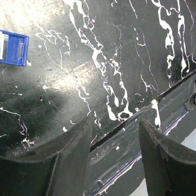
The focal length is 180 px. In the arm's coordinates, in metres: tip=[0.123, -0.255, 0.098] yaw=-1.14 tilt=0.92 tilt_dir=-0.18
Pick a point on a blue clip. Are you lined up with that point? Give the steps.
Blue clip: pixel (14, 49)
Going straight down, the gripper lands at: (73, 105)
Gap right in the picture ~ -0.063 m
Gap up in the picture ~ 0.059 m
Picture right, in the arm's axes = (cos(yaw), sin(yaw)) = (cos(-1.14), sin(-1.14)) = (0.418, -0.909)
Picture up, in the arm's axes = (-sin(yaw), cos(yaw)) = (0.909, 0.418)
Move = gap right * picture right + gap up * picture up = -0.063 * (0.418, -0.909) + 0.059 * (0.909, 0.418) = (0.027, 0.082) m
Target = tip + move = (0.123, -0.255) + (0.027, 0.082) = (0.150, -0.173) m
Distance to move = sqrt(0.027**2 + 0.082**2) = 0.086 m
Lined up (within 0.02 m)? 0.086 >= 0.02, so no
